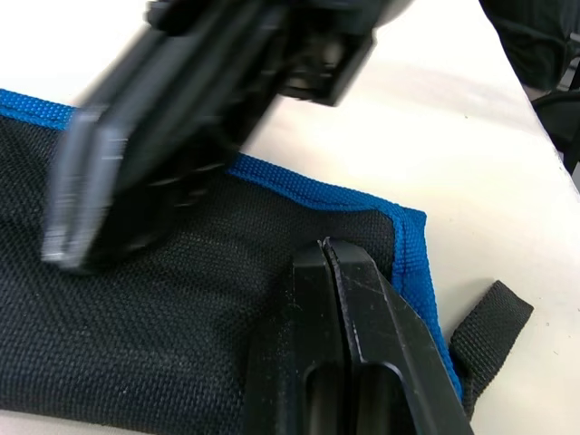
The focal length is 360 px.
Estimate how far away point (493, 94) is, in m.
0.22
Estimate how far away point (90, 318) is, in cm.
7.1
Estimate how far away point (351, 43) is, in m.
0.10
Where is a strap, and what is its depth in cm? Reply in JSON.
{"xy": [484, 339], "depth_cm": 9.8}
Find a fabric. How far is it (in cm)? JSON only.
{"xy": [138, 346], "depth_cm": 7.0}
